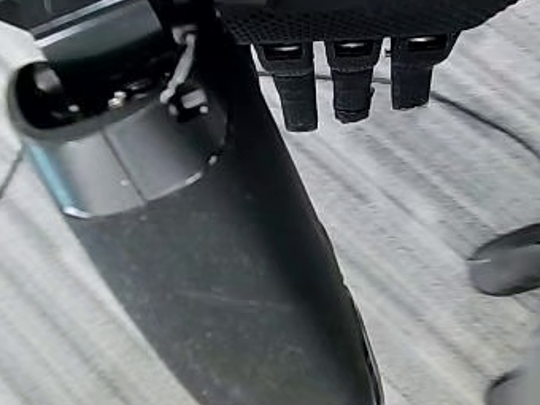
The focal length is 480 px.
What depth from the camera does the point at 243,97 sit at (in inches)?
2.57

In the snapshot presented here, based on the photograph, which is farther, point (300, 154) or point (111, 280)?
point (300, 154)

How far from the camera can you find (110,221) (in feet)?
0.212

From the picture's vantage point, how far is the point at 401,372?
1.859 ft

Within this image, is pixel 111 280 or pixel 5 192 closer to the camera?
pixel 111 280

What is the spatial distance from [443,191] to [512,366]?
20.2 cm

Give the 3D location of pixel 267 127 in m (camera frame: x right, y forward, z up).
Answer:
(0.000, 0.070, 0.011)

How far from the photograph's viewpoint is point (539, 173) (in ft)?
1.639

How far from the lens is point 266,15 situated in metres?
0.062

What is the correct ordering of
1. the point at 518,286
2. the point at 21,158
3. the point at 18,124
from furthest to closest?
the point at 21,158 > the point at 518,286 > the point at 18,124

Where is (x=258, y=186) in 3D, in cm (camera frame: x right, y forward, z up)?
(-0.2, 6.6, 0.2)

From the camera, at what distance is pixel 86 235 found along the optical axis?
0.067 m

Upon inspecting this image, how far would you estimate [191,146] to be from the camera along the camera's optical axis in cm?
6.2

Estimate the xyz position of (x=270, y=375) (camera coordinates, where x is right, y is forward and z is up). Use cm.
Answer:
(0.0, 7.7, -2.7)

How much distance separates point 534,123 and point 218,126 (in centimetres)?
52.7

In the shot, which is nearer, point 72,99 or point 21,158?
point 72,99

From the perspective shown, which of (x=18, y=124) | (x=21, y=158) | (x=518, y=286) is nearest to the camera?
(x=18, y=124)

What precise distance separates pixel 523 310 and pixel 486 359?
6.9cm

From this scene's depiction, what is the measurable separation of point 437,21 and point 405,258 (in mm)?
518

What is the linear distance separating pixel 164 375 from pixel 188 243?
652 millimetres

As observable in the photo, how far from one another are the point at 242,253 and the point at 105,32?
0.033m

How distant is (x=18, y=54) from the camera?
0.708 meters

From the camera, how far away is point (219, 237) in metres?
0.066
